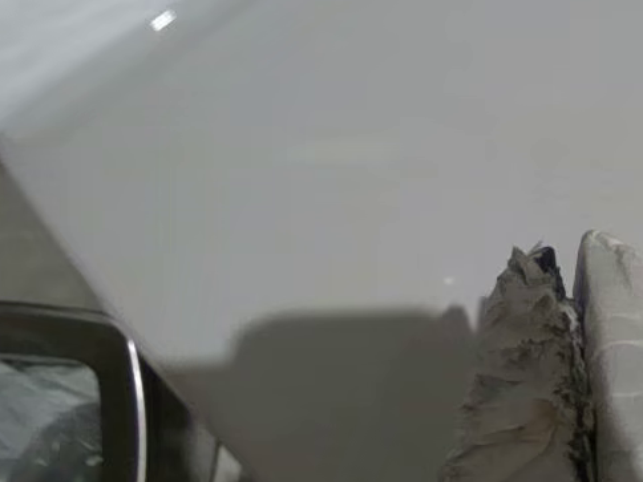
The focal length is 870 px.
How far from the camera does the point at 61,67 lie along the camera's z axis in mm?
434

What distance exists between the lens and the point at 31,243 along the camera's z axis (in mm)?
884

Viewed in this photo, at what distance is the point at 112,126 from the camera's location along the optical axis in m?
0.417

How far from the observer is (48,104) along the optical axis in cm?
42.9

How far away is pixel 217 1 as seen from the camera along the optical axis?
42.0 centimetres

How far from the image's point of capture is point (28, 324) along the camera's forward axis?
57.2 centimetres

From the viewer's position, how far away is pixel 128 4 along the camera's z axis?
437mm
